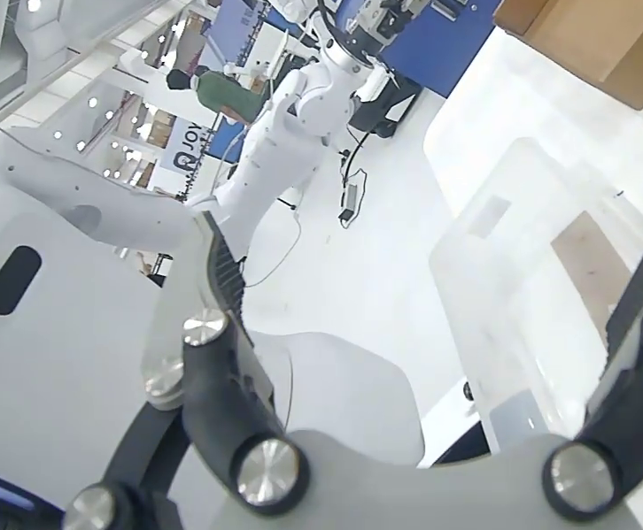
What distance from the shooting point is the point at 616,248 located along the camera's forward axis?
14.66 inches

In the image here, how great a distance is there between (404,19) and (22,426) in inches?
21.76

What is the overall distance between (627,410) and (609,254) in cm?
39.6

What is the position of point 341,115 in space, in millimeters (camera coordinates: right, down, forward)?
(32, -222, 614)

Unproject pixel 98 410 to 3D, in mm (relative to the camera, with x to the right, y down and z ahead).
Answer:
(-167, 109, 381)

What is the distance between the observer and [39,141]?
538 mm

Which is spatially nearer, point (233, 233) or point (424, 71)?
point (233, 233)

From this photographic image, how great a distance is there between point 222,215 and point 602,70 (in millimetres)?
592

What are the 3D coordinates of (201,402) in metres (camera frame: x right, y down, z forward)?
(-0.019, 0.023, 0.082)

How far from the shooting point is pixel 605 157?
0.404 meters

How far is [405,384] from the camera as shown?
1.955 ft

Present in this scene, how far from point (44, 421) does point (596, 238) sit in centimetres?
50.0

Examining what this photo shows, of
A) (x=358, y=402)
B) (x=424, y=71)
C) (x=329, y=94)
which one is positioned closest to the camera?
(x=358, y=402)

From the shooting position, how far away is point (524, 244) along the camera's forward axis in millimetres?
487

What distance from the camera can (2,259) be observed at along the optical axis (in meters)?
0.362

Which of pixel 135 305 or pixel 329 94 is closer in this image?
pixel 135 305

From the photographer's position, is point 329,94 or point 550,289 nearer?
point 550,289

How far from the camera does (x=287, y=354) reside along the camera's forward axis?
518 millimetres

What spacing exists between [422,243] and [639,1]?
1519mm

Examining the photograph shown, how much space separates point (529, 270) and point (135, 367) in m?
0.412

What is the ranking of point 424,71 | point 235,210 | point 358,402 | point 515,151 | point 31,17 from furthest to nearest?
point 31,17 > point 424,71 > point 235,210 > point 358,402 > point 515,151

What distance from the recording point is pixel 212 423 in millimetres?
79

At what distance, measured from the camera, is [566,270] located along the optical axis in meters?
0.423
